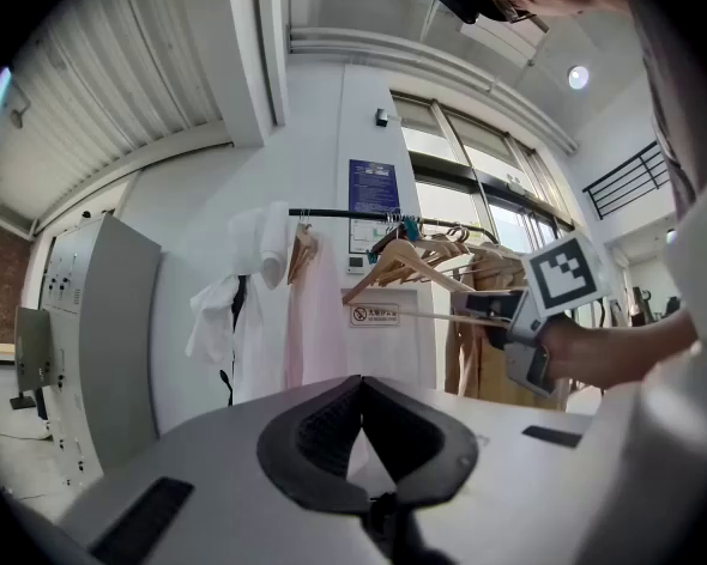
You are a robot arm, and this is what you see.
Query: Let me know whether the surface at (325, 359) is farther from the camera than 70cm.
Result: no
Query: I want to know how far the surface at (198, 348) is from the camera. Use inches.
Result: 13.8in
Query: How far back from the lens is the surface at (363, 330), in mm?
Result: 839mm
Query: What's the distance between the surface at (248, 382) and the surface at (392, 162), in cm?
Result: 140.4cm
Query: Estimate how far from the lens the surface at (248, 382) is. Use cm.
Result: 38.2cm
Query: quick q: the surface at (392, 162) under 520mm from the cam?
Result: no
